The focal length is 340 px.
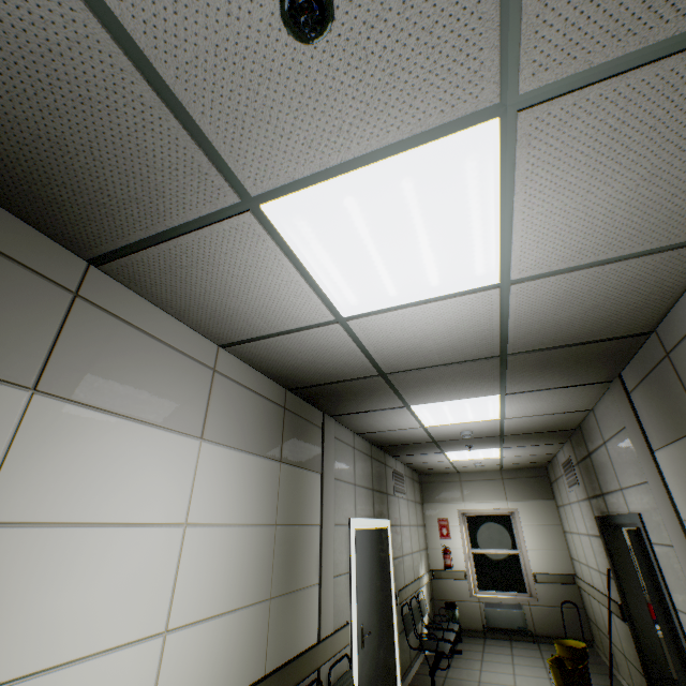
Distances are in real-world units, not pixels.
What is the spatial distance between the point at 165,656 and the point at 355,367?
209cm

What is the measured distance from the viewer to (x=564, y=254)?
1.73 metres

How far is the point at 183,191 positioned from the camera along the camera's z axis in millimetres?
1389

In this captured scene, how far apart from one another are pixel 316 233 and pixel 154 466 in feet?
5.10

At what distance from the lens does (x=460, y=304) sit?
6.95 ft

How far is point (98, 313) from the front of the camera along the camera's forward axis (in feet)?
5.82

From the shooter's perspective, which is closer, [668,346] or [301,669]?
[668,346]

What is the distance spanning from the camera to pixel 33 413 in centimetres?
144

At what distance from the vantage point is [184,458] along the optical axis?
212 cm

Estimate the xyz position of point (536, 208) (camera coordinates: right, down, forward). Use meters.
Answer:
(0.83, -0.58, 1.48)

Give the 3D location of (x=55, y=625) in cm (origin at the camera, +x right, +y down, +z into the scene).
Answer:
(-115, 113, 138)

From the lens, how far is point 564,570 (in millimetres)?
7258

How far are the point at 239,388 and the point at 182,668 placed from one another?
1.65 meters

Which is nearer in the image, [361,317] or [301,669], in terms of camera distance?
[361,317]

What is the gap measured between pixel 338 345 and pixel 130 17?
1.96 m

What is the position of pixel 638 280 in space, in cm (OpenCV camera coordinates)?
(165, -35, 192)

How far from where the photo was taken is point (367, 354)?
274 centimetres

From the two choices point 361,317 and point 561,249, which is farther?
point 361,317

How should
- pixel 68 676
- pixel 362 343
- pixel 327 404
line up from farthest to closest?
1. pixel 327 404
2. pixel 362 343
3. pixel 68 676

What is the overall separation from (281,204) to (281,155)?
0.71ft

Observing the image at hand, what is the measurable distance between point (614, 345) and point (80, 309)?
11.5ft

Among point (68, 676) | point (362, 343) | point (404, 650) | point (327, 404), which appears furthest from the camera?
point (404, 650)

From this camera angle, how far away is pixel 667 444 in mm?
2572
